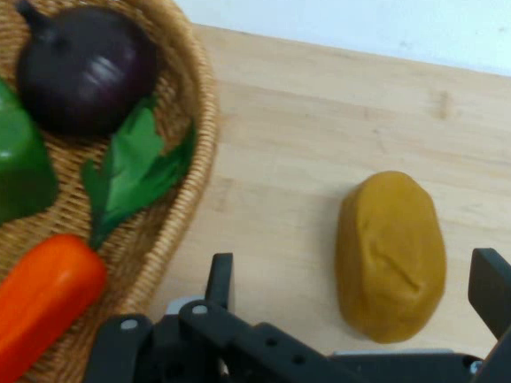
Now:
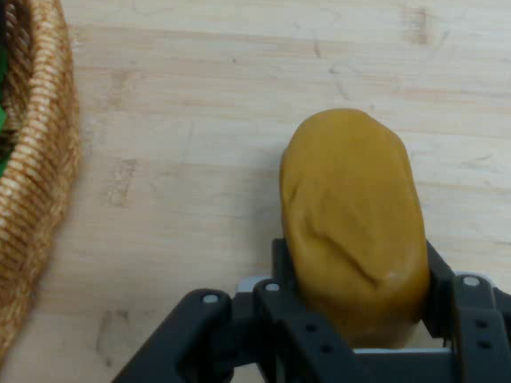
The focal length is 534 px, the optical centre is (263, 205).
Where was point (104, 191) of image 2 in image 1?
[211, 199]
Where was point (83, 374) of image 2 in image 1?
hidden
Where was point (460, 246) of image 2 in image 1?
[453, 265]
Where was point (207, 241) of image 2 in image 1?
[280, 241]
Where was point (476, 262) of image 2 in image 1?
[462, 276]
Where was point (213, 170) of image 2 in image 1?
[287, 192]
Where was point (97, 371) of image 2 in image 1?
hidden
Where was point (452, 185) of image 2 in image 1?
[452, 222]
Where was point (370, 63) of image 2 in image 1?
[403, 128]
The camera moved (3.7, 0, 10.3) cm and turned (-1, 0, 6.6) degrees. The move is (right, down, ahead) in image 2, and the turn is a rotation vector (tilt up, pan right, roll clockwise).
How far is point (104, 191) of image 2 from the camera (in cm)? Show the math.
Match in image 1: (211, 199)
Lens distortion: small
With the camera's turn undone = (211, 199) rotated by (1, 0, -6.6) degrees = (210, 196)
Shift in x = 210 − 104 = 106 px
Pixels from centre = 210 − 263 = -53 px
Depth = (focal length × move right − pixels from centre × move ahead) / shift = (534 × 3.7 − (-53) × 10.3) / 106 = (1975.8 − (-545.9)) / 106 = 2521.7 / 106 = 23.8 cm
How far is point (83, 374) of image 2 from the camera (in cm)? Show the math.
Match in image 1: hidden, so can't triangulate
Depth by eye ≈ 20.4 cm
